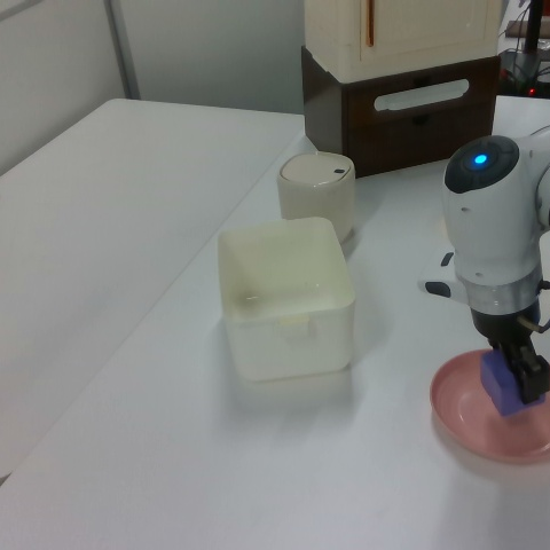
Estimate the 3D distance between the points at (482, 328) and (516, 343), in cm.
3.9
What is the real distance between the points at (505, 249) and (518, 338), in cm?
14.5
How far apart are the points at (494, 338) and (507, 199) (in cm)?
20.0
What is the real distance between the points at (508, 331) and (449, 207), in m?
0.179
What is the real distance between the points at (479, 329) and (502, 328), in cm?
3.4
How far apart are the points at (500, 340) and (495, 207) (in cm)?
19.7
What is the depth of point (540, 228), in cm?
70.9
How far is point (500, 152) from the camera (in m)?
0.637
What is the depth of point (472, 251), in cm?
67.8
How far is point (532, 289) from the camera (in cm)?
71.6
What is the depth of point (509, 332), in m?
0.759
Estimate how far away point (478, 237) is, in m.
0.660
